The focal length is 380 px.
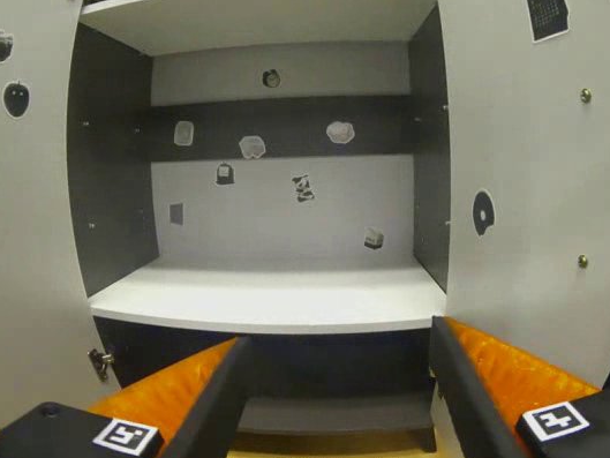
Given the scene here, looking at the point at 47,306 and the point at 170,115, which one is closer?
the point at 47,306

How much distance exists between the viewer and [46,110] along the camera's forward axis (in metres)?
0.324

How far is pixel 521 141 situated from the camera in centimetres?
21.0

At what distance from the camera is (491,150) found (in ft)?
0.862

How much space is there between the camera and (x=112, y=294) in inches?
19.29

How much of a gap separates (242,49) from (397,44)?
30.0 centimetres

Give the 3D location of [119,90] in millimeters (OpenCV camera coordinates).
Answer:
(-310, -243, 509)

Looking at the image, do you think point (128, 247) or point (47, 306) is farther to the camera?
point (128, 247)

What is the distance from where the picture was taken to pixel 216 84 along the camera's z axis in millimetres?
641

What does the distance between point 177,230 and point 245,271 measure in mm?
188

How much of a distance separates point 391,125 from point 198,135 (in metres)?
0.370

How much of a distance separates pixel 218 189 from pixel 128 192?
177 mm

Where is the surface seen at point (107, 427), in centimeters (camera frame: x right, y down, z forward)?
(-5.2, 6.1, 7.4)

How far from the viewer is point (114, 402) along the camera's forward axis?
0.097 metres

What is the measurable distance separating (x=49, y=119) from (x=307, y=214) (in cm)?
48.7

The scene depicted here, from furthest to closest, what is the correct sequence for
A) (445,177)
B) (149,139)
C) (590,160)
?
(149,139), (445,177), (590,160)

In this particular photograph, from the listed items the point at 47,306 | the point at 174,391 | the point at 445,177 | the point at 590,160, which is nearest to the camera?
the point at 174,391

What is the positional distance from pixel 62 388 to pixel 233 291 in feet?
0.991

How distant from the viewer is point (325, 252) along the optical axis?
72.0 centimetres

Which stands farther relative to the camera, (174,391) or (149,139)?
(149,139)

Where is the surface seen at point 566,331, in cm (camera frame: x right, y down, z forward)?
(14.5, 7.3, 16.4)

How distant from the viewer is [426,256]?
590mm

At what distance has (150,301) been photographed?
483 mm
